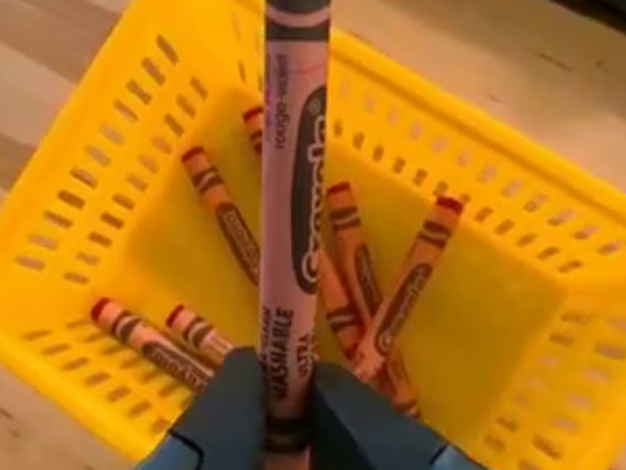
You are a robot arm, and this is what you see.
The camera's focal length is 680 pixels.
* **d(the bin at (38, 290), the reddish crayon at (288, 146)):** 0.124m
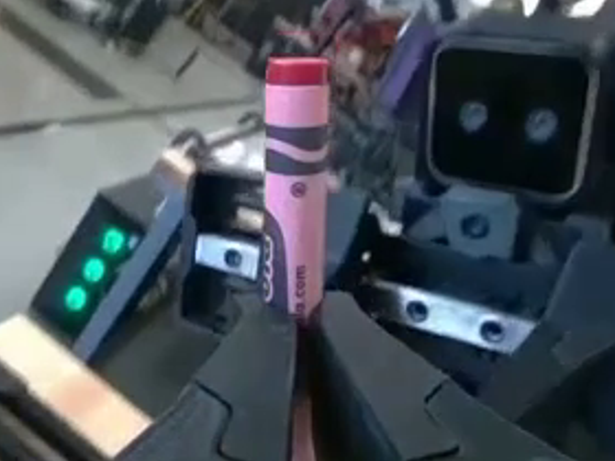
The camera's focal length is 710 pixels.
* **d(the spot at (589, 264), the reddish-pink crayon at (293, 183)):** 0.104m
